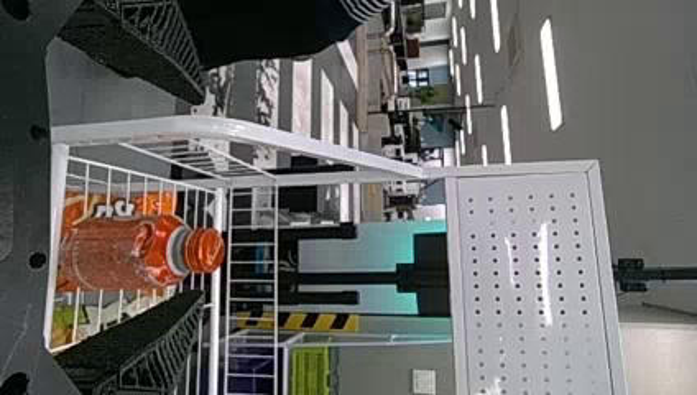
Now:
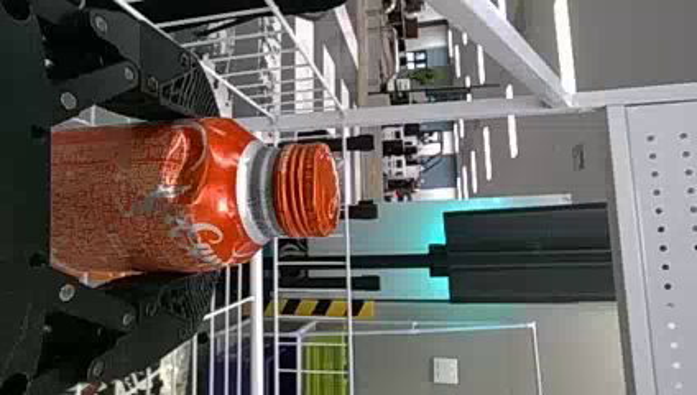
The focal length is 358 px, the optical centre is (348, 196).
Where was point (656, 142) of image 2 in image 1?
[474, 202]
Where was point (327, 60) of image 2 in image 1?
[326, 84]
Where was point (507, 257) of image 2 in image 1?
hidden
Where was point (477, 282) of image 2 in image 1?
[440, 297]
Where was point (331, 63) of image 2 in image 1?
[329, 86]
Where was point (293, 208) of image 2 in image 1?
[190, 260]
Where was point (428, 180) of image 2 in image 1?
[430, 196]
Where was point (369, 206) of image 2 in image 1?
[348, 227]
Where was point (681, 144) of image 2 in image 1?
[488, 204]
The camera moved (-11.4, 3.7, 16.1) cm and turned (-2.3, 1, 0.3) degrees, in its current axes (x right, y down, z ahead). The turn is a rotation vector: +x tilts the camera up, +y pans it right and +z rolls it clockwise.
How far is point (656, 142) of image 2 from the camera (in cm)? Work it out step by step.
Same point in image 1: (474, 202)
Lens distortion: small
Without the rotation = (474, 202) rotated by (2.3, -1, -0.3) degrees = (467, 187)
Disparity in x = 467 - 656 = -189 px
Pixels from centre = 467 - 348 = 119 px
Depth = (focal length * move right - pixels from centre * move ahead) / disparity = (358 * (-11.4) - 119 * 16.1) / (-189) = (-4081.2 - 1915.9) / (-189) = -5997.1 / (-189) = 31.7 cm
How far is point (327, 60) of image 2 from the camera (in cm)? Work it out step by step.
Same point in image 1: (326, 84)
Lens distortion: small
Without the rotation = (326, 84) rotated by (2.3, -1, -0.3) degrees = (319, 68)
Disparity in x = 319 - 327 = -8 px, too small to triangulate
Depth ~ 436.1 cm
